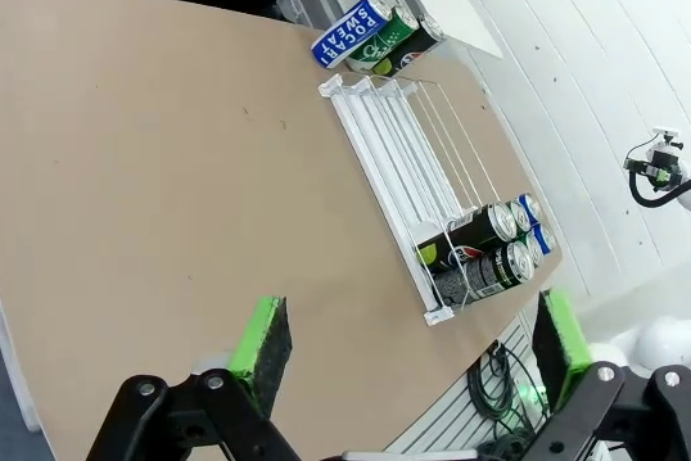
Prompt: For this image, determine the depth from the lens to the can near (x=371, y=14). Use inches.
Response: Depth: 25.7 inches.

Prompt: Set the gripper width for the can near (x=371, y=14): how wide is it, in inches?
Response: Close to 2.0 inches.

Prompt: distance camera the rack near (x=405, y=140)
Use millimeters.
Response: Around 785 millimeters.

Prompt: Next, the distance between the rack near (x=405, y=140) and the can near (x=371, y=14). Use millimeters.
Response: They're about 229 millimeters apart.

